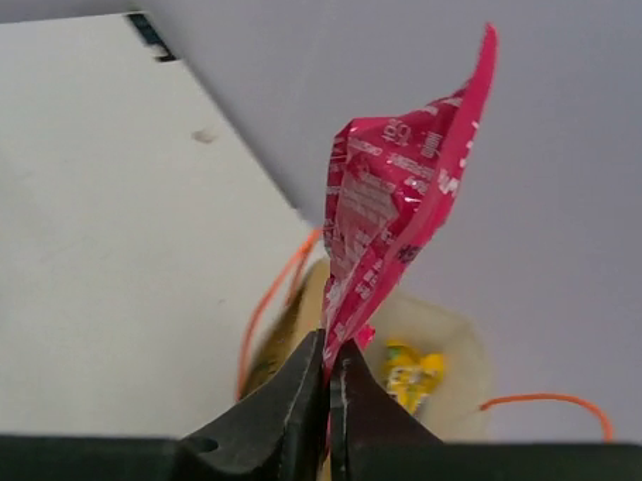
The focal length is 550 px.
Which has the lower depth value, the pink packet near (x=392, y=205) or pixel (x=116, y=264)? pink packet near (x=392, y=205)
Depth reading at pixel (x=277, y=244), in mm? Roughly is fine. 743
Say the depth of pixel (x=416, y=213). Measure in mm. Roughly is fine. 108
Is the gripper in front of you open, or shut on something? It is shut on a pink wrapper.
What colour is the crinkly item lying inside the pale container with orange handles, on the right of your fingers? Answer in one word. Yellow
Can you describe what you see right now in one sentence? My dark gripper is holding a crumpled pink wrapper with white print, with a pale container with orange handles behind it beside a white surface.
